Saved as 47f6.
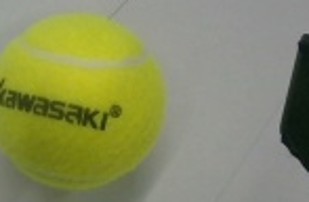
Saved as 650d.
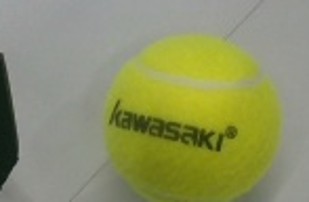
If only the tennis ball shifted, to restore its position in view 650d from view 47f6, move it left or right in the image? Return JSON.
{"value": "right"}

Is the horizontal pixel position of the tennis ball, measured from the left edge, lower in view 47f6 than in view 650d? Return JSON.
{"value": "yes"}

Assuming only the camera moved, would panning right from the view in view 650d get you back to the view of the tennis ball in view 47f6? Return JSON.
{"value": "yes"}

